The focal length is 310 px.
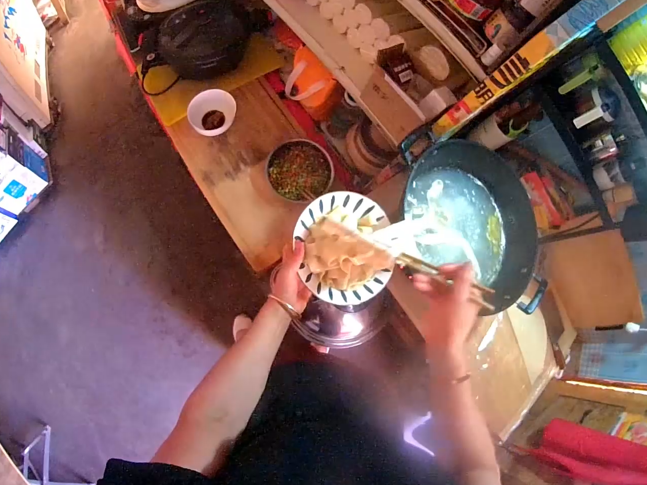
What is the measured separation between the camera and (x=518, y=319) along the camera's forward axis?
813 mm

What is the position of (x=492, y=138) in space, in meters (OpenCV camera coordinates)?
(0.445, -0.280, 0.710)

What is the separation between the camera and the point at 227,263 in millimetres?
1406

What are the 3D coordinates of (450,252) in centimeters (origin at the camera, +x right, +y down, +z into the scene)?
(27.9, 2.2, 64.8)

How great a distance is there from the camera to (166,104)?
888 millimetres

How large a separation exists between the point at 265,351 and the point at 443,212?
0.48 meters

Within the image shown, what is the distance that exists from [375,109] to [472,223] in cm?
36.1

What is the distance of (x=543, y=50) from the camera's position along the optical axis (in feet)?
0.94

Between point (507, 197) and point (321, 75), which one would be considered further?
point (321, 75)

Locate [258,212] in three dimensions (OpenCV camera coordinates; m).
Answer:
(-0.194, -0.090, 0.917)

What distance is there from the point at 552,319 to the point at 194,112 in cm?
139.8

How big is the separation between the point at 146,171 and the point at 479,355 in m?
1.60

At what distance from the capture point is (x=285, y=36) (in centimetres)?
96.8

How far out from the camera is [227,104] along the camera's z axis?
86.6cm

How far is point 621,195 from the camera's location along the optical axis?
477 mm

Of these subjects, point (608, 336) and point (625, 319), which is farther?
point (608, 336)

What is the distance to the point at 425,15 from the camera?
16.64 inches

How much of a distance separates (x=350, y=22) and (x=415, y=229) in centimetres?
59.3

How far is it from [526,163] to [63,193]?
2035 mm

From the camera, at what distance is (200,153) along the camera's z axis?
0.89 meters
